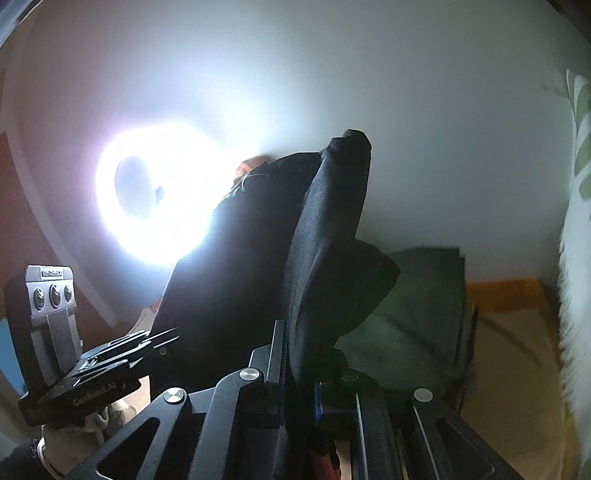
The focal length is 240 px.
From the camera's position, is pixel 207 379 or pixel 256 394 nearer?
pixel 256 394

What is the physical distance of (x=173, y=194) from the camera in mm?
512

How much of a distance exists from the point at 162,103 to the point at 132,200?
0.27m

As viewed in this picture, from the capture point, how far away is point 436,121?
292 millimetres

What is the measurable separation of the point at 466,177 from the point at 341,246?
34.9cm

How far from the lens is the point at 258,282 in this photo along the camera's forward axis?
0.563ft

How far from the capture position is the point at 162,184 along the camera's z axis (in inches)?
20.08

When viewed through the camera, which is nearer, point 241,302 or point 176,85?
point 241,302

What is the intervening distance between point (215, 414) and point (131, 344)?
0.15 meters

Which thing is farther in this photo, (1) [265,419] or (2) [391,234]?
(2) [391,234]

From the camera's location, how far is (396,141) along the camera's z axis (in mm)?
335

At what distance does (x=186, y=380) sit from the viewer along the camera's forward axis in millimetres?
139

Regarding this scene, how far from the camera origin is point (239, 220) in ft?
0.59

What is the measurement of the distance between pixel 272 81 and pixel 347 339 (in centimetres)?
39.8

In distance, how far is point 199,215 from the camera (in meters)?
0.52

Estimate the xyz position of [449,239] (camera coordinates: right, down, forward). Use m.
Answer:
(0.279, -0.006, 0.388)

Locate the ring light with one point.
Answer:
(151,201)

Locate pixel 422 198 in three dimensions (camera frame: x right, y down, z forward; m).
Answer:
(0.209, -0.073, 0.369)
